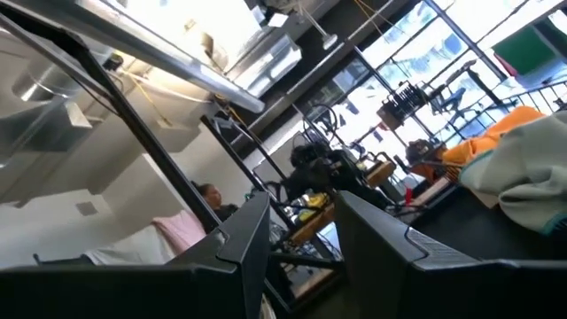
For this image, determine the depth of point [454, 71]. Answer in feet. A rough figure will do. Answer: 13 ft
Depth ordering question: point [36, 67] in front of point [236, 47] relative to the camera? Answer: yes
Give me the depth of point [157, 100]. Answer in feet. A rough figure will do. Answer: 12 ft
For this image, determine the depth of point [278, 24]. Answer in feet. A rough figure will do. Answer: 11 ft
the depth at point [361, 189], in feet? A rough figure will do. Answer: 2 ft
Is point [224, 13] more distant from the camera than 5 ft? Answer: yes
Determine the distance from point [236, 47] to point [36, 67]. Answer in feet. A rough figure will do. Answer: 6 ft
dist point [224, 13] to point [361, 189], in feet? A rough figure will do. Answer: 9 ft
